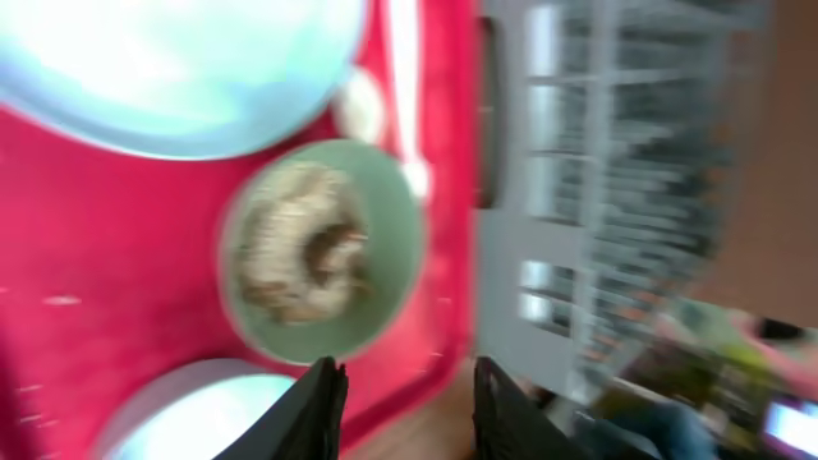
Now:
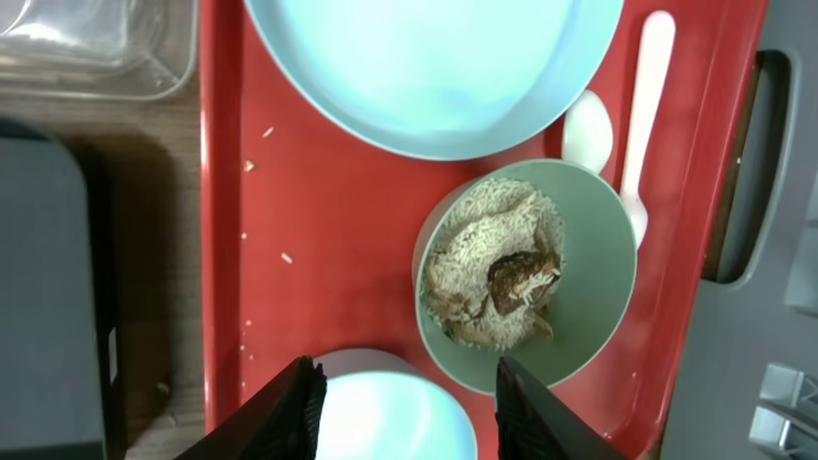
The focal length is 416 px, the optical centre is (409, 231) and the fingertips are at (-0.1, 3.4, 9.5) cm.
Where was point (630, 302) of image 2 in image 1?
[429, 242]
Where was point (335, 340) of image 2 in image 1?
[157, 366]
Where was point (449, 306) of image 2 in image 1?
[270, 294]
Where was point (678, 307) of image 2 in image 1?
[464, 236]
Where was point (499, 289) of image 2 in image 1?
[315, 266]
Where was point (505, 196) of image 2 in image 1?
[299, 177]
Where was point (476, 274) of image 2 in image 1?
[291, 258]
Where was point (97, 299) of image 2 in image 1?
out of view
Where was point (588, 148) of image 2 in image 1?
[365, 120]
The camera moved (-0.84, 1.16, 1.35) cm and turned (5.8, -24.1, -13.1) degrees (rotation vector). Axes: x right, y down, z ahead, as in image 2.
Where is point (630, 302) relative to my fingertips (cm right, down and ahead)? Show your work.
In image 1: (429, 242)
Lens distortion: small, but the shift is too small to rely on once the turn is undone
Depth ~ 28.1 cm
Right of the camera = (x - centre x) * depth / focal length = (630 - 409) * 28.1 / 416 = 14.9 cm
Down from the camera = (y - centre y) * depth / focal length = (302 - 231) * 28.1 / 416 = 4.8 cm
Offset = (right, down, depth) - fingertips = (14.9, 4.8, 28.1) - (-0.1, 3.4, 9.5) = (15.0, 1.4, 18.6) cm
Between the fingers? no
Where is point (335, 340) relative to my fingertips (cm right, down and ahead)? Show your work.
In image 1: (157, 366)
Lens distortion: small
With the camera's turn undone = (157, 366) rotated by (-5.8, 24.1, 13.1) degrees = (328, 354)
Disparity in y = 354 - 340 = 14 px
Pixels from centre = 354 - 231 = 123 px
Depth = (focal length * move down - pixels from centre * move ahead) / disparity = (416 * 1.16 - 123 * 1.35) / 14 = (482.56 - 166.05) / 14 = 316.51 / 14 = 22.6 cm
Right of the camera = (x - centre x) * depth / focal length = (335 - 409) * 22.6 / 416 = -4.0 cm
Down from the camera = (y - centre y) * depth / focal length = (340 - 231) * 22.6 / 416 = 5.9 cm
Offset = (right, down, depth) - fingertips = (-4.0, 5.9, 22.6) - (-0.1, 3.4, 9.5) = (-3.9, 2.5, 13.1) cm
Between the fingers? no
